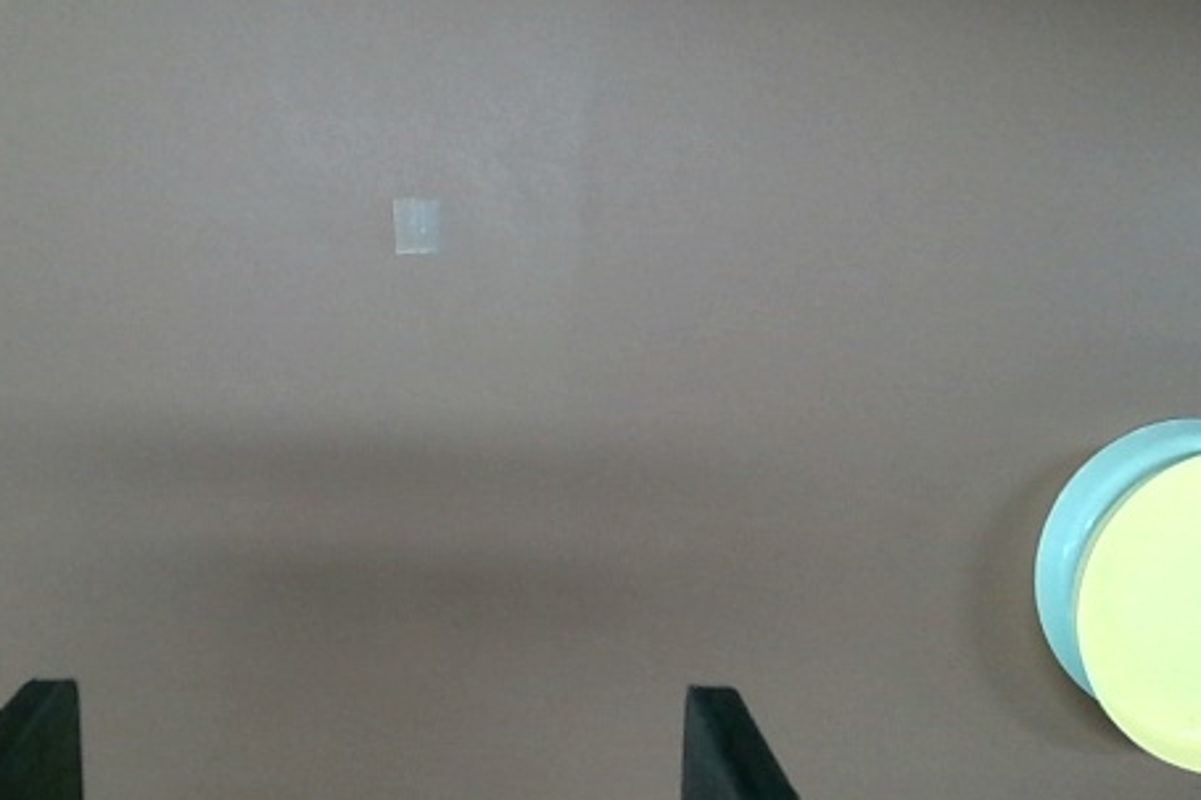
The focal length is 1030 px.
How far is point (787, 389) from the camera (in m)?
0.582
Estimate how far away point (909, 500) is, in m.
0.588
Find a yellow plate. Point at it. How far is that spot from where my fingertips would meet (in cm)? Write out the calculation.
Where the fingertips would meet: pixel (384, 707), depth ~ 16.4 cm
Yellow plate: pixel (1197, 616), depth ~ 56.9 cm
Forward = object depth - fingertip depth = 56.9 - 16.4 = 40.5 cm
Right of the fingertips ~ 43.1 cm
Down from the fingertips ~ 10.4 cm
Distance = sqrt(forward**2 + right**2 + down**2) = sqrt(40.5**2 + 43.1**2 + 10.4**2) = 60.1 cm
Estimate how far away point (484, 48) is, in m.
0.564
